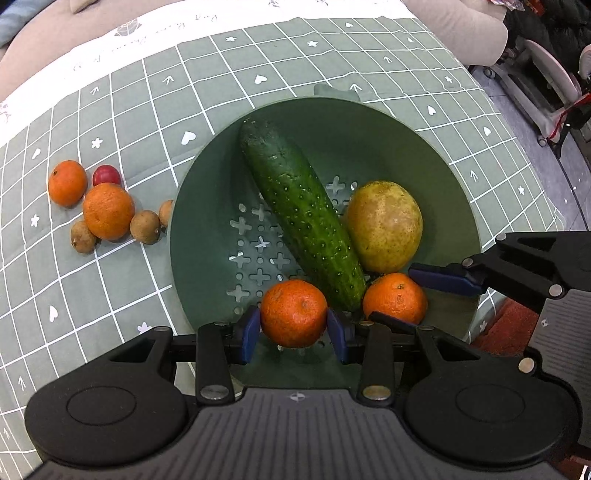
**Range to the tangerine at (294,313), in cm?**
14.5 cm

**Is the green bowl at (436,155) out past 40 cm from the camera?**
No

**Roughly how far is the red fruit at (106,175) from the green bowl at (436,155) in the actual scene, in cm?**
26.4 cm

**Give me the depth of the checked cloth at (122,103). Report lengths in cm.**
23.4 cm

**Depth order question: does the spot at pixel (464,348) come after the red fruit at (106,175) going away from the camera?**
No

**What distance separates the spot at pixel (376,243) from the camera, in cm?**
18.0 cm

